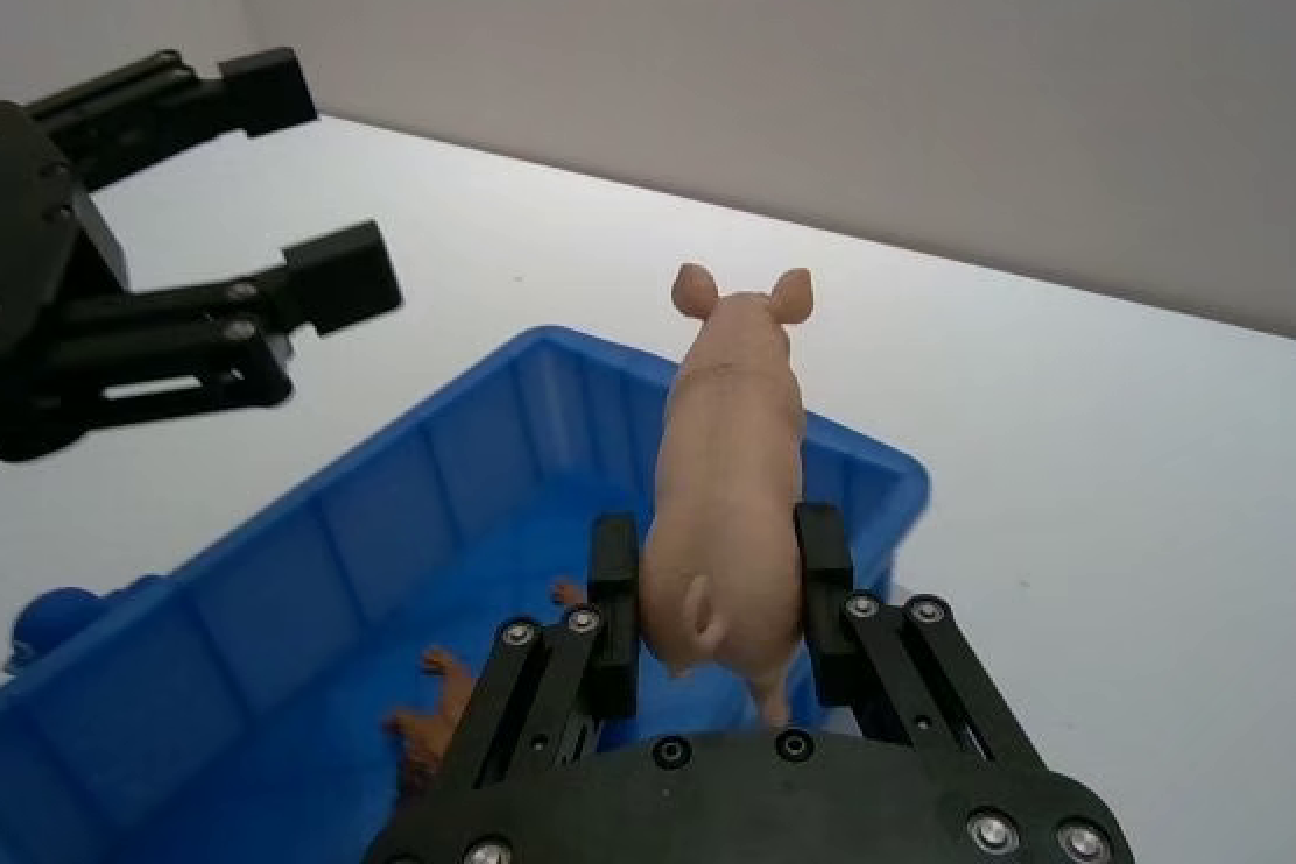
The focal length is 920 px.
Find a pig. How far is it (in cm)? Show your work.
Pixel: (730, 457)
Endpoints: (657, 490), (801, 496)
Apparent size = √((801 − 657)² + (496 − 490)²) = 144 px
Physical size ≈ 2.7 cm
Depth = focal length × physical size ÷ apparent size = 920 × 2.7 ÷ 144 = 17.2 cm
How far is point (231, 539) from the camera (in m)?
0.29
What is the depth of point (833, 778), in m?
0.10
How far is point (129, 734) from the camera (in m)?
0.27
